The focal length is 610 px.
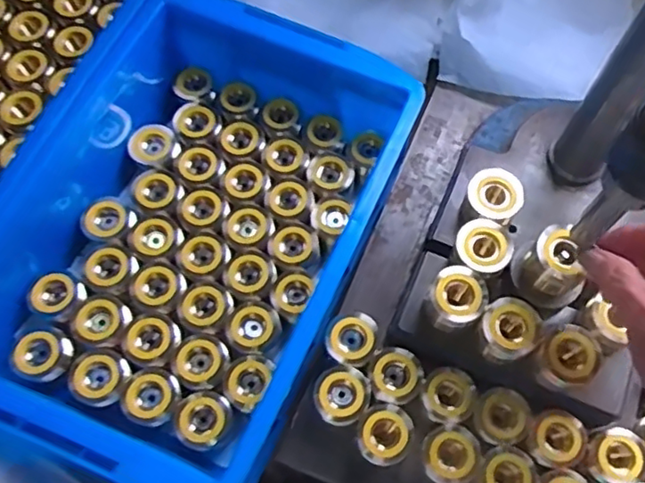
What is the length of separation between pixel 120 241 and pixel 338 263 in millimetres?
196

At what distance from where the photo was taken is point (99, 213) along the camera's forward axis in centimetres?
50.9

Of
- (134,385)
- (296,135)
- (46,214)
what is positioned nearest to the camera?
(134,385)

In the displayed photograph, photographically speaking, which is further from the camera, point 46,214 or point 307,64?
point 307,64

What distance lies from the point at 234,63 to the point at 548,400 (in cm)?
40.0

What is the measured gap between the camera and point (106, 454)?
375 mm

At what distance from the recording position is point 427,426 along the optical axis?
1.428 feet

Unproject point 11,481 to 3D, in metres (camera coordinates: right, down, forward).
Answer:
(-0.195, 0.152, 0.397)

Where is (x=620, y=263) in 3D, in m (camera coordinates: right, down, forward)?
(0.172, 0.013, 0.335)

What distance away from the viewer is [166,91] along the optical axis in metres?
0.573

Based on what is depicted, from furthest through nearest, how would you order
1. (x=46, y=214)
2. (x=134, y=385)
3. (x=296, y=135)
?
(x=296, y=135) → (x=46, y=214) → (x=134, y=385)

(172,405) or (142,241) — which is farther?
(142,241)

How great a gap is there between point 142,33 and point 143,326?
0.763 feet

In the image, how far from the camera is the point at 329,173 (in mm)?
527

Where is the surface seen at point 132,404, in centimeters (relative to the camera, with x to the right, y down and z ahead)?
(-13.5, 11.7, 44.6)

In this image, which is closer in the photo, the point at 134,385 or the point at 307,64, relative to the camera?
the point at 134,385

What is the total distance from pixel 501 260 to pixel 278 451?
215 mm

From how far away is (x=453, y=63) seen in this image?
563 millimetres

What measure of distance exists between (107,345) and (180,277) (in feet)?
0.240

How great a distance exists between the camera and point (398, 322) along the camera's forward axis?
0.438 meters

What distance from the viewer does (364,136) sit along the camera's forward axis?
53.9 centimetres

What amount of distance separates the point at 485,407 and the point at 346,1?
41.7 centimetres

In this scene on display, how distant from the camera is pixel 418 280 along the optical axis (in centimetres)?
44.9
